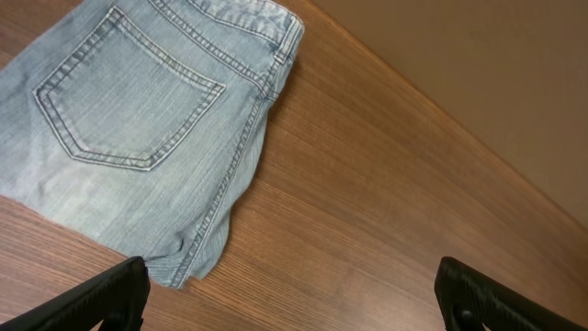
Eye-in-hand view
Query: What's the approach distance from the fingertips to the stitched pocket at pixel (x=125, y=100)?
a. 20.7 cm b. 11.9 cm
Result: a
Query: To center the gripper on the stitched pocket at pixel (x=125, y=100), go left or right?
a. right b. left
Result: b
